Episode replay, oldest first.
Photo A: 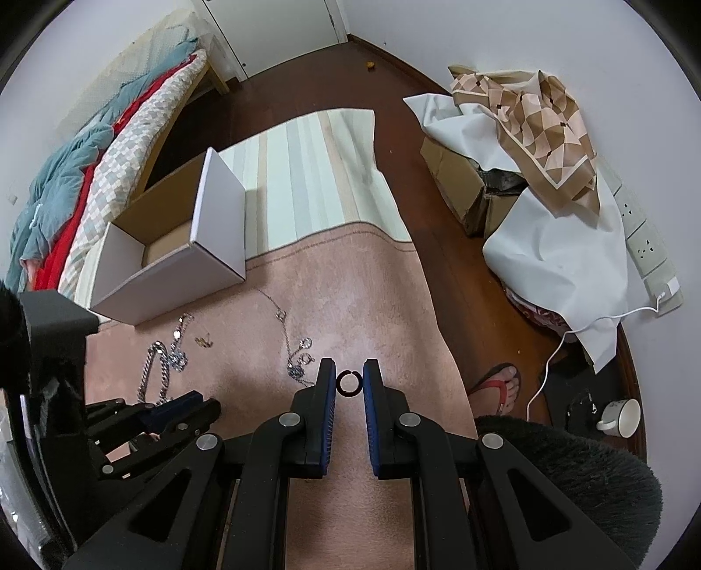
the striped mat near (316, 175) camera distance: 256 mm
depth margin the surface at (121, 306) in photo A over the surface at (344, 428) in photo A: 35 mm
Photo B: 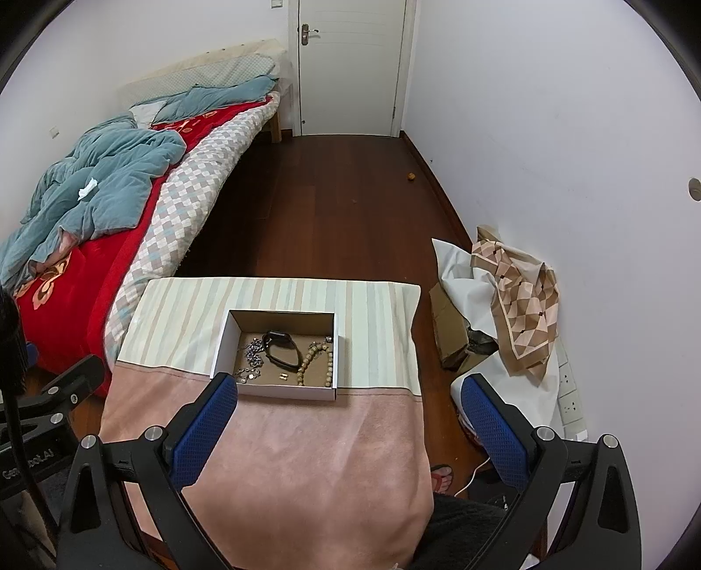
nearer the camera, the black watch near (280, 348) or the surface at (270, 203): the black watch near (280, 348)
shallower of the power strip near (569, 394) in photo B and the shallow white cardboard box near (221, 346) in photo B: the shallow white cardboard box
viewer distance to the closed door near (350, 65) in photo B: 1555 mm
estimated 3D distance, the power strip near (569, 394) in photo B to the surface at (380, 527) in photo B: 660 mm
